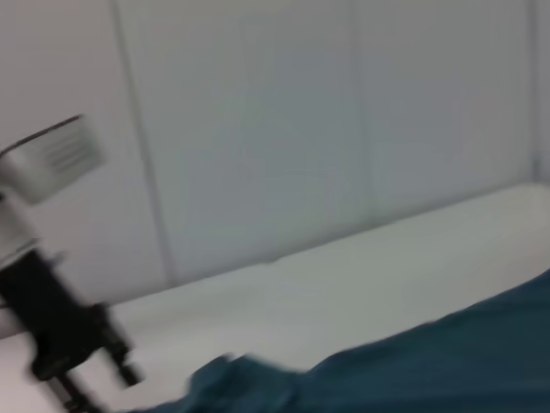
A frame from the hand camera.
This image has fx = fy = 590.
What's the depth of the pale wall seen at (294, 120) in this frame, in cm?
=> about 95.6 cm
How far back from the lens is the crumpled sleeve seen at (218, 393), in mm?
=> about 574 mm
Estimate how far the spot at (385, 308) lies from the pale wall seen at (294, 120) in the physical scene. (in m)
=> about 0.362 m
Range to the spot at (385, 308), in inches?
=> about 29.0 in
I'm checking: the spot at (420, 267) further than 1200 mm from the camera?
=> no
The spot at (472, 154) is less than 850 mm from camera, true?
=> no
